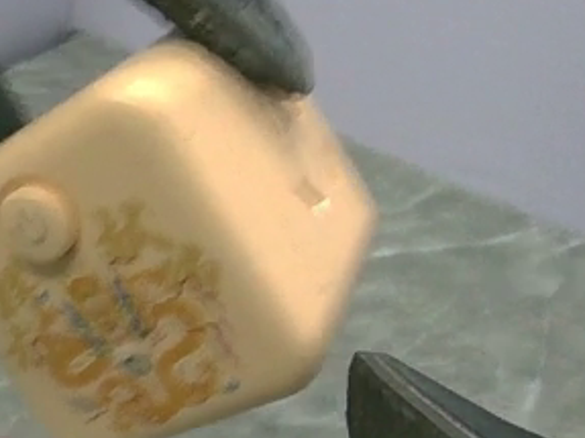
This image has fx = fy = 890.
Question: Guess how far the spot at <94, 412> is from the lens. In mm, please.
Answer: approx. 145 mm

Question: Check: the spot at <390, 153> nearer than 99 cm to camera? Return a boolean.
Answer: true

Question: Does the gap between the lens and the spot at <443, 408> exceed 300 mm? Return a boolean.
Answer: false

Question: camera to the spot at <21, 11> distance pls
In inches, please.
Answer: approx. 29.2 in

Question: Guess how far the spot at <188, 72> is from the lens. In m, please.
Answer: approx. 0.135 m

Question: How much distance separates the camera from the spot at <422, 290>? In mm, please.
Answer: approx. 582 mm

